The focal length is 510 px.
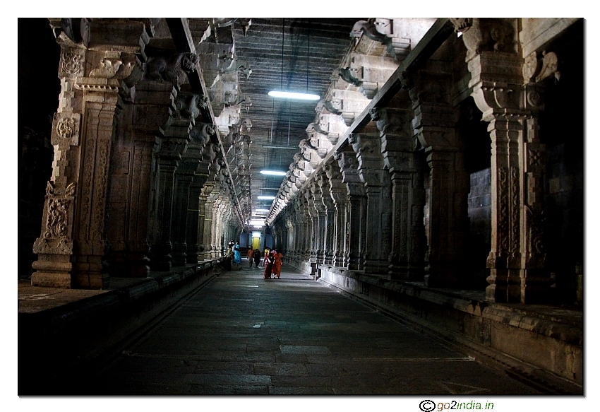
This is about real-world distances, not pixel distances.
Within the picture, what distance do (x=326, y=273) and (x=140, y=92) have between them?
1020 centimetres

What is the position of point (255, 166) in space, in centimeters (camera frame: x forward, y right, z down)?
(2942, -258, -228)

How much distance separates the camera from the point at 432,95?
8188 millimetres

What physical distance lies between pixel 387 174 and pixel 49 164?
747 cm

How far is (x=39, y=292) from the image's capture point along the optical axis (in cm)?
501

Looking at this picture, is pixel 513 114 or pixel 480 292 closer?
pixel 513 114

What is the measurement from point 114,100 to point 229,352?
3067 millimetres

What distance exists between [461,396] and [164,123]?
6.24 metres

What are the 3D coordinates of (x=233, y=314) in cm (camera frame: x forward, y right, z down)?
(810, -106, 172)

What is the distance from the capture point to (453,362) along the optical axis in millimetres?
5035

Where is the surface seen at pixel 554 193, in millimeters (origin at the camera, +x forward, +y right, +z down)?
(7492, 3730, -186)

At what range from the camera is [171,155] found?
407 inches

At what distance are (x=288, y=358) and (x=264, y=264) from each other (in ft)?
93.3

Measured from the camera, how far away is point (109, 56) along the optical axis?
5.68m

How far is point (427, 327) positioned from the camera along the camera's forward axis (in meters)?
6.77

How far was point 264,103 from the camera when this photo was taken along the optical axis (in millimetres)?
17906

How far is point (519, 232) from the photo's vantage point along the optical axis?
5.86 meters

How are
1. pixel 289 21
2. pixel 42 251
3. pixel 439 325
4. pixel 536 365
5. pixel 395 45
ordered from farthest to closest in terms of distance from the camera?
pixel 289 21 → pixel 395 45 → pixel 439 325 → pixel 42 251 → pixel 536 365

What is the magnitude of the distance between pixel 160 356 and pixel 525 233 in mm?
4129

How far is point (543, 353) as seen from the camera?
433 cm

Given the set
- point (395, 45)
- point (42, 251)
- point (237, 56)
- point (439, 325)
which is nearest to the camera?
point (42, 251)

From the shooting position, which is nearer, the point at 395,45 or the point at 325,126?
the point at 395,45
